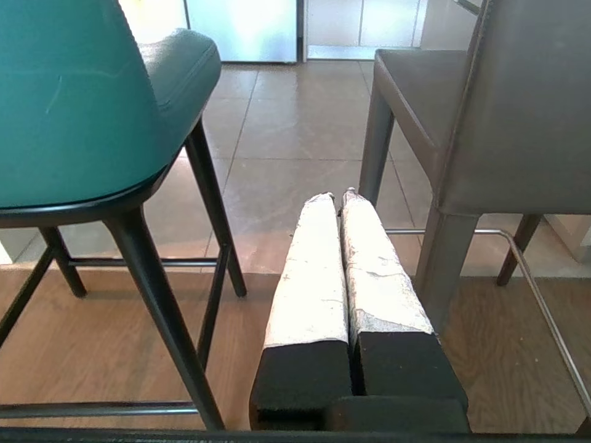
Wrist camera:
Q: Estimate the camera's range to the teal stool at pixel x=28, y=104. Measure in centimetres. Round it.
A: 28 cm
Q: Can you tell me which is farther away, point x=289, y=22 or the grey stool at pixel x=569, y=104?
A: point x=289, y=22
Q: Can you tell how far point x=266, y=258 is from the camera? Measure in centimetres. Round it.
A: 110 cm
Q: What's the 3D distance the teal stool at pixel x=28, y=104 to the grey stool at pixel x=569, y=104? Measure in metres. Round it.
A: 0.41 m
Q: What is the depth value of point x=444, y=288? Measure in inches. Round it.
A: 17 in
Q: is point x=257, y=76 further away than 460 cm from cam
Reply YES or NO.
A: NO
